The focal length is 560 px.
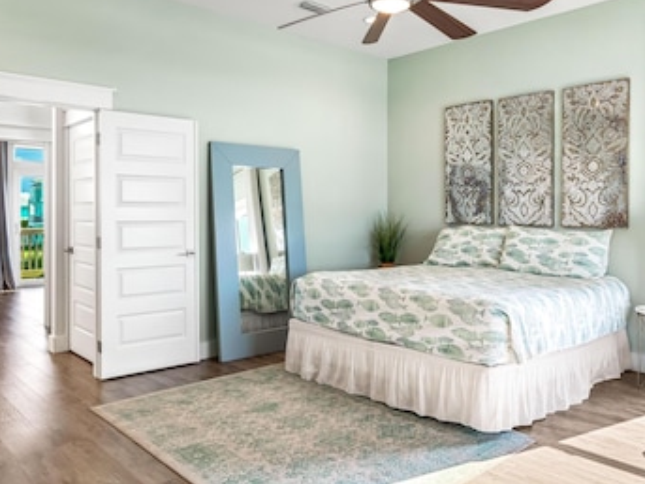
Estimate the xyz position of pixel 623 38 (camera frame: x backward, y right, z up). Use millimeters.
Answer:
(-4486, 2559, 1726)

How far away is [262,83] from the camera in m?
5.64

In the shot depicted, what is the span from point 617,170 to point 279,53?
344 cm

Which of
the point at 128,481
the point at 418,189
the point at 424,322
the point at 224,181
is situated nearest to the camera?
the point at 128,481

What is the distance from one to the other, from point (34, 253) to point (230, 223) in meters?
7.22

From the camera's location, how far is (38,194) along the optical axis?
453 inches

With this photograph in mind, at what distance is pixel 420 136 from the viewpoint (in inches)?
250

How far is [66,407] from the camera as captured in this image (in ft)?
13.4

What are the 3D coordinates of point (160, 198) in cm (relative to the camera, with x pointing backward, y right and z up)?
(-499, -136, 38)

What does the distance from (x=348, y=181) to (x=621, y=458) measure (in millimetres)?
4111

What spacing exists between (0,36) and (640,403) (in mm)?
5250

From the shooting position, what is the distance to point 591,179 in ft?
15.5

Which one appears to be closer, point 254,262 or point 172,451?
point 172,451

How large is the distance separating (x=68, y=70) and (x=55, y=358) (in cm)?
258

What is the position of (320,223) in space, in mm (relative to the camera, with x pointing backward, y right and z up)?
(-6193, 0, 214)

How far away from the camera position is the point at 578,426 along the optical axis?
3.50 meters

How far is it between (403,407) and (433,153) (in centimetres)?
329

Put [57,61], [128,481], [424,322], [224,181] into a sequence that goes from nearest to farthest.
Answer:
[128,481] → [424,322] → [57,61] → [224,181]

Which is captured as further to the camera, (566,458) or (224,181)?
(224,181)

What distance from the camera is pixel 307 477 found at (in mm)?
2925

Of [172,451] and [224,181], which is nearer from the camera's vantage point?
[172,451]

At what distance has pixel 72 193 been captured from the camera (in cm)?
550

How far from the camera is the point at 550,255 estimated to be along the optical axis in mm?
4672
